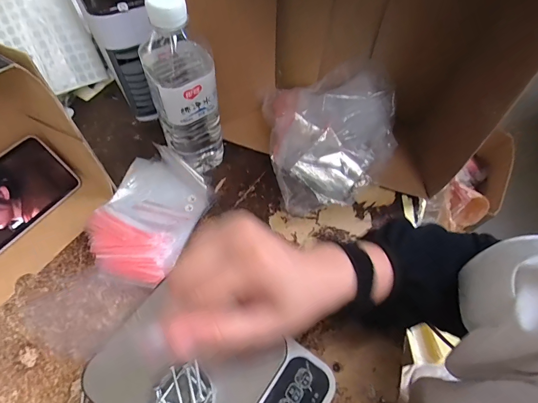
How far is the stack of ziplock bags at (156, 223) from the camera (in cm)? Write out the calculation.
Edges: (188, 165), (106, 271)
True size ≈ 15.5 cm
Apparent size = √((188 − 106)² + (271 − 165)²) = 134 px
Focal length ≈ 340 px
Depth = focal length × true size / apparent size = 340 × 15.5 / 134 = 39.3 cm
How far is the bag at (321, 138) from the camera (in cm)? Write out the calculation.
Edges: (343, 63), (343, 205)
True size ≈ 18.4 cm
Apparent size = 205 − 63 = 142 px
Depth = focal length × true size / apparent size = 340 × 18.4 / 142 = 44.1 cm
